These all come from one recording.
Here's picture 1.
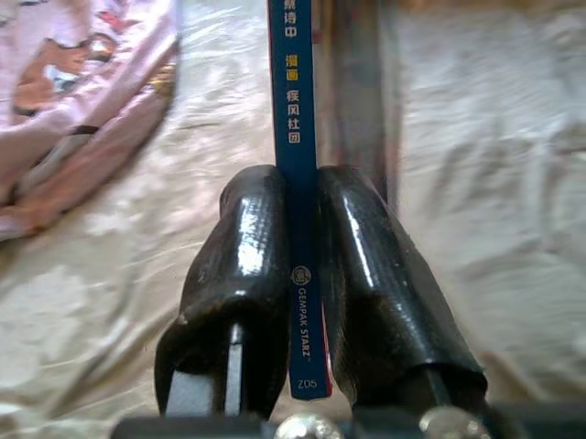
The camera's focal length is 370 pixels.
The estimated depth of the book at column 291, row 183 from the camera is nine centimetres.
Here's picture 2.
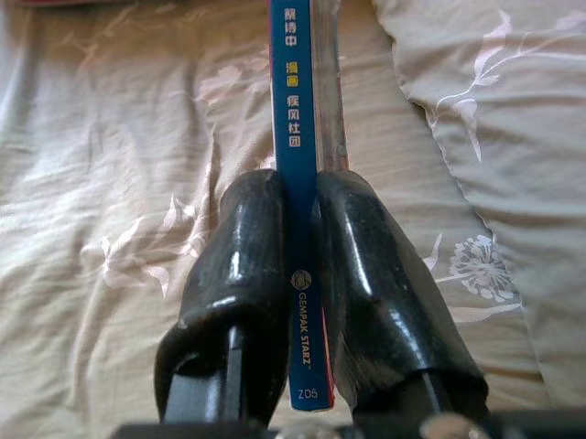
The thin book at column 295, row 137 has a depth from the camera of nine centimetres.
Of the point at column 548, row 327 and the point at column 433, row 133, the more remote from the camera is the point at column 433, row 133.
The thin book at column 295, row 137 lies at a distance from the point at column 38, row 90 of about fifty-four centimetres.
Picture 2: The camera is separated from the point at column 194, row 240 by thirty-six centimetres.
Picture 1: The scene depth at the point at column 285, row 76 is eight centimetres.
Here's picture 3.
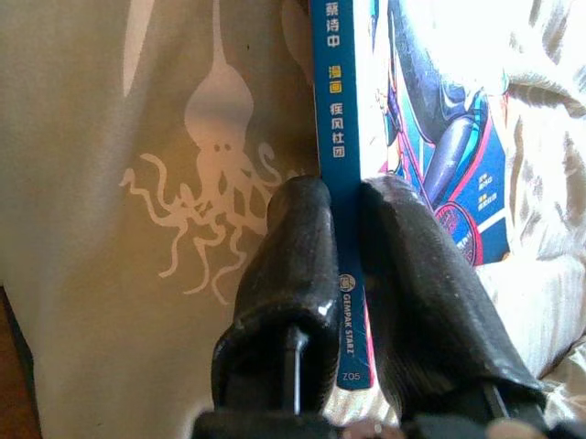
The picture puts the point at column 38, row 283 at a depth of eleven centimetres.
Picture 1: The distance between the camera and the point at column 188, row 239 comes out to forty-one centimetres.
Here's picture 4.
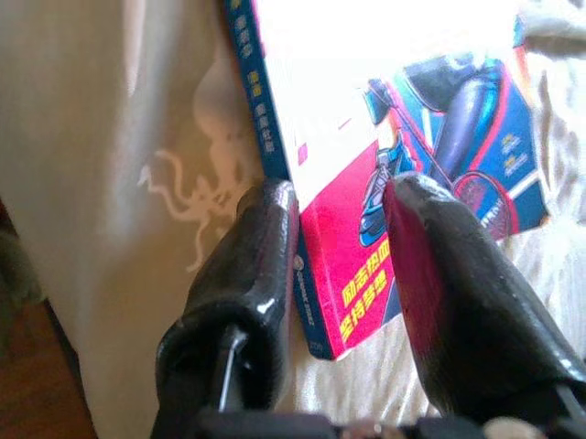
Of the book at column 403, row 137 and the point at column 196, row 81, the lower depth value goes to the point at column 196, row 81.
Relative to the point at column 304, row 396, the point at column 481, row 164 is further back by four centimetres.
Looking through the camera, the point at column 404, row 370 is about fifteen centimetres away.
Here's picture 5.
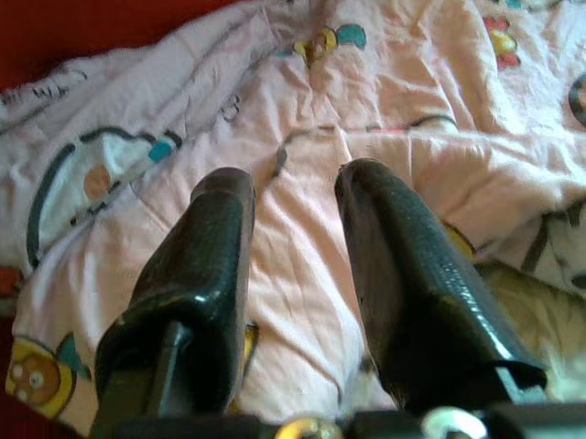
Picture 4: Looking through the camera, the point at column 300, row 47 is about ten centimetres away.
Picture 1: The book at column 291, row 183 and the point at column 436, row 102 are forty-five centimetres apart.
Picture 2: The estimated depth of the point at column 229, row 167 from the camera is forty centimetres.
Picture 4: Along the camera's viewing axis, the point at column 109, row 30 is nine centimetres out.
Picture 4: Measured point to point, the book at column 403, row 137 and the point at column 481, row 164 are five centimetres apart.
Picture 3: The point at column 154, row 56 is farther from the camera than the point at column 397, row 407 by three centimetres.
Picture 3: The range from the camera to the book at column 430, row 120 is fifteen centimetres.
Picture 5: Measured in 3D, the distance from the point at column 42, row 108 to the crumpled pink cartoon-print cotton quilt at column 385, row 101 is thirty-nine centimetres.
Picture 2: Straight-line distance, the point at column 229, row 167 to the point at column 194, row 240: nine centimetres.
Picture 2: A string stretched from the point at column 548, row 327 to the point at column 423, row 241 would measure eleven centimetres.
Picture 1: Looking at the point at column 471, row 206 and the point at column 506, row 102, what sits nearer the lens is the point at column 471, row 206.
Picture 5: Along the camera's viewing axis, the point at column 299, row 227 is twenty-seven centimetres out.
